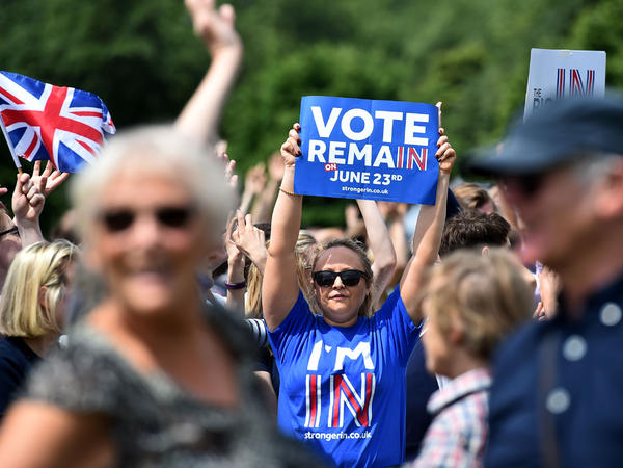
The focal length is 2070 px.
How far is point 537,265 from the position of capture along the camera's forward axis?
414 inches

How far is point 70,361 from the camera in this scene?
3.96 metres

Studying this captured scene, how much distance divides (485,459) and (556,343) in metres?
0.38

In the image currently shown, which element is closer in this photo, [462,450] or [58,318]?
[462,450]

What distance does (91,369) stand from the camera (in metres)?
3.91

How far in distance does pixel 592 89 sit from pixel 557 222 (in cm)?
757

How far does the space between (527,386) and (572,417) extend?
0.22 metres

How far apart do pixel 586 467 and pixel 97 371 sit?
1071mm

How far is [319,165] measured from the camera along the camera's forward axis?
34.6ft

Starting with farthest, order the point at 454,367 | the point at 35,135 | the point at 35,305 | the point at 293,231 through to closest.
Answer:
the point at 35,135, the point at 293,231, the point at 35,305, the point at 454,367

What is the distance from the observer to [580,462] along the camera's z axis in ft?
14.1

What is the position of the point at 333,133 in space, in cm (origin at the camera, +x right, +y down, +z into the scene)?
(12, -53, 1084)

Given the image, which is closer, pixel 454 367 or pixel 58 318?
pixel 454 367

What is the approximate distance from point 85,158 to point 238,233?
1130mm

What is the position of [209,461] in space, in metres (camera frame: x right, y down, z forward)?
(-0.20, 0.44, 3.97)

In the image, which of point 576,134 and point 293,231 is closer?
point 576,134

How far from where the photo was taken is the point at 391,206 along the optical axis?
55.7ft

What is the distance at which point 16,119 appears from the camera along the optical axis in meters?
12.6

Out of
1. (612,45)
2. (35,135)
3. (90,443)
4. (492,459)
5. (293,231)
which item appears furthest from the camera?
(612,45)

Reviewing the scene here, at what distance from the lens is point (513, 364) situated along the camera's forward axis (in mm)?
4722

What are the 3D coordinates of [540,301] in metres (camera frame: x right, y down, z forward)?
(1.22, 0.36, 11.02)

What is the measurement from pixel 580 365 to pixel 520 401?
0.74ft

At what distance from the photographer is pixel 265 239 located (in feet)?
40.9
